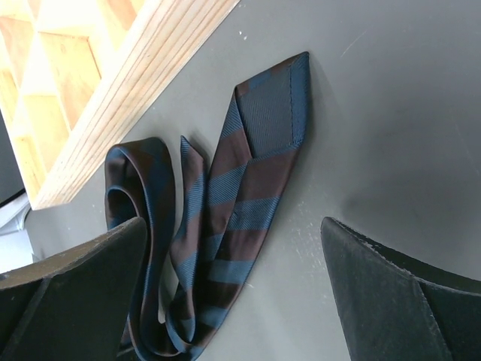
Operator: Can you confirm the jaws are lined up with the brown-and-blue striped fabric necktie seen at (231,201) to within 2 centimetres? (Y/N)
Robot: N.
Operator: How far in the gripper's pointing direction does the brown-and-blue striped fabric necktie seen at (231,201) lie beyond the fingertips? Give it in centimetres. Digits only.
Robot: 4.2
